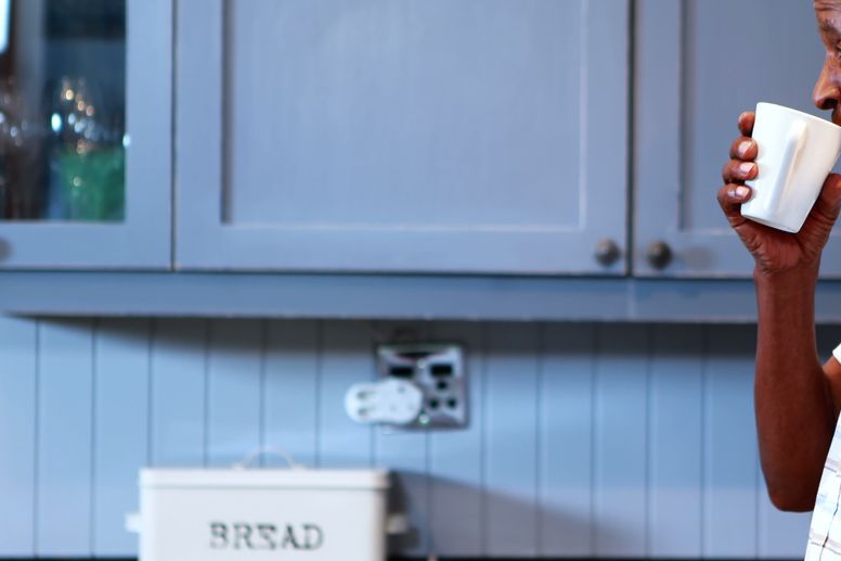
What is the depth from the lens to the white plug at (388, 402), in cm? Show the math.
Edge pixels: (344, 398), (423, 404)
Real size across the line of sight ≈ 11.4 cm
Apparent size = √((423 - 344)² + (404 - 398)²) = 79 px
Focal length ≈ 2470 px
Distance = focal length · real size / apparent size = 2470 · 11.4 / 79 = 356.4 cm
